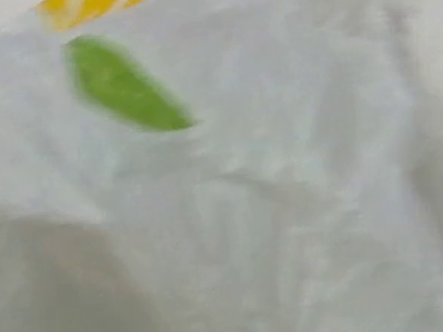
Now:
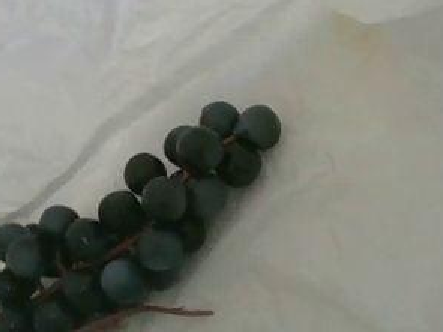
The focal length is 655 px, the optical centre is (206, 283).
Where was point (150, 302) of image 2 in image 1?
moved
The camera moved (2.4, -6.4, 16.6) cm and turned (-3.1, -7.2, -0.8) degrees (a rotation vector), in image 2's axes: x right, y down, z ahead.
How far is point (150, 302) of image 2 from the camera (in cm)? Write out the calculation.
In image 1: it moved, so can't triangulate
Depth by eye: about 28.7 cm
